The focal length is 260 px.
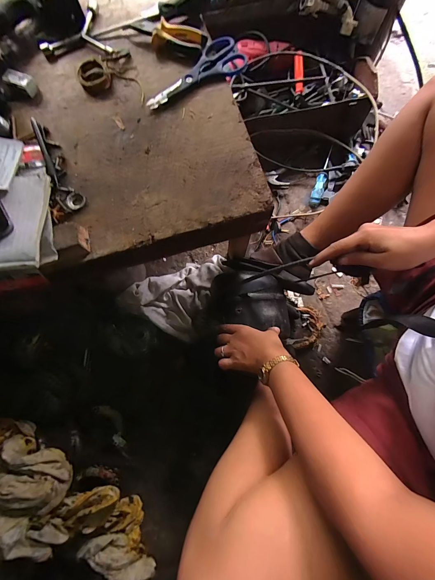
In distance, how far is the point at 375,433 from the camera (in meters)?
0.333

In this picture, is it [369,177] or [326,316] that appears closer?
[369,177]

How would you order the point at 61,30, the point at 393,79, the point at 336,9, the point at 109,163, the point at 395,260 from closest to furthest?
1. the point at 395,260
2. the point at 109,163
3. the point at 61,30
4. the point at 336,9
5. the point at 393,79

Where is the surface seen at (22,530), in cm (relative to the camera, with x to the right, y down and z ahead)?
(-33.8, 41.5, 45.1)

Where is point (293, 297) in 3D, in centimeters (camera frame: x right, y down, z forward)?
(20.9, 2.1, 71.1)

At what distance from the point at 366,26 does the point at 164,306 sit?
0.957 metres

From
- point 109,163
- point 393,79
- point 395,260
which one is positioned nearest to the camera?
point 395,260

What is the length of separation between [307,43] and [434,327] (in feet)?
2.918

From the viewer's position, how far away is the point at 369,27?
0.726 metres

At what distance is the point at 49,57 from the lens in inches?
19.34

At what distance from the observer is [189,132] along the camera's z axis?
0.453 meters

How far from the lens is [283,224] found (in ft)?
2.541

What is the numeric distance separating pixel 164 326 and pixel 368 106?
81.2 cm

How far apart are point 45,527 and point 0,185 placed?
599 millimetres

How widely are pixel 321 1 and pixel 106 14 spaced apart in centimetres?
56.3

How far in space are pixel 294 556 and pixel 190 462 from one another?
0.426m

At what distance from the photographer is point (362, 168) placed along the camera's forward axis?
1.603ft

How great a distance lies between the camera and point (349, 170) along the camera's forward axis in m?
0.763

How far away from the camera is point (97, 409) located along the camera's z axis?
644 mm

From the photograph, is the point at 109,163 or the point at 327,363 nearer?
the point at 109,163

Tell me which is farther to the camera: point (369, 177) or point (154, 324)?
point (154, 324)

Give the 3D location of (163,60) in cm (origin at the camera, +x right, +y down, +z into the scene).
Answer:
(-10.1, -42.7, 48.5)

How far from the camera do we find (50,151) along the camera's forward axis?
0.439 m
